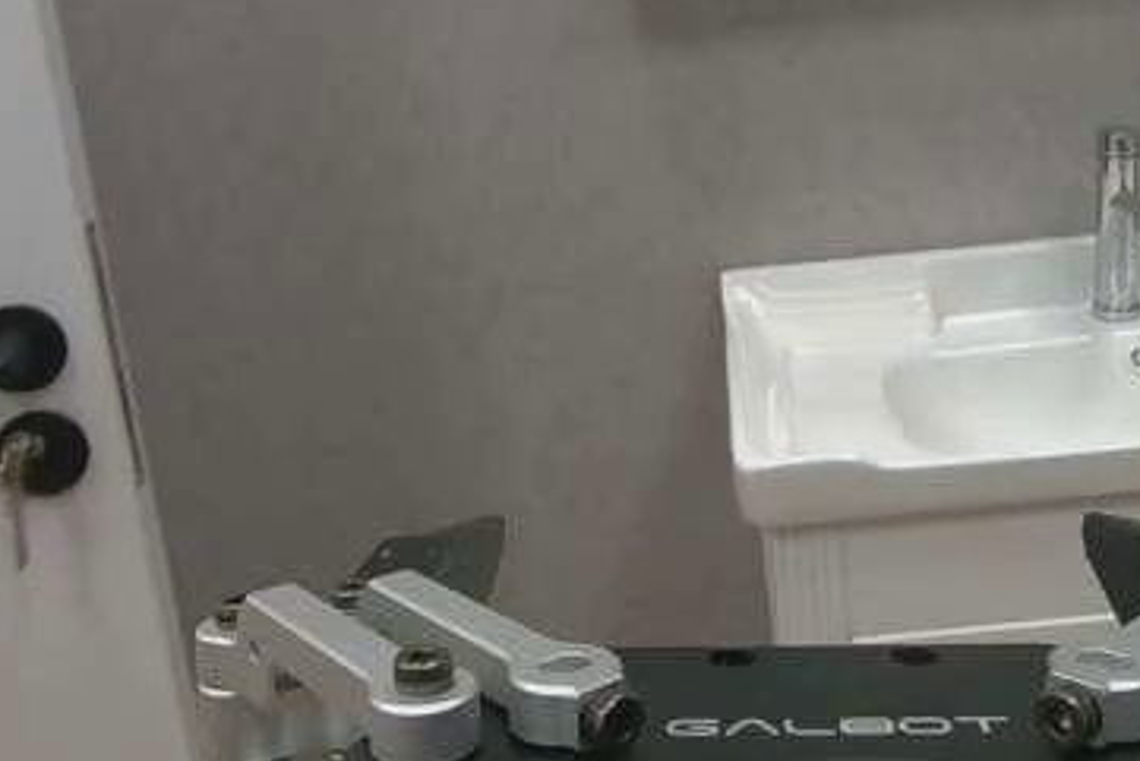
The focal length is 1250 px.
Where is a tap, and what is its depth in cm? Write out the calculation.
Pixel: (1128, 219)
Edge pixels: (1129, 318), (1137, 132)
Apparent span = sqrt((1137 - 1129)^2 + (318 - 132)^2) = 186 px
Real span ≈ 18.9 cm
Distance from the camera = focal length * real span / apparent span = 1250 * 18.9 / 186 = 127.0 cm
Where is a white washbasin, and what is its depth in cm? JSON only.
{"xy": [920, 380], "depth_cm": 118.6}
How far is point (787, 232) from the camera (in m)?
1.30
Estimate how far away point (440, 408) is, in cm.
133.1
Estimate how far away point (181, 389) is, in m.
1.32
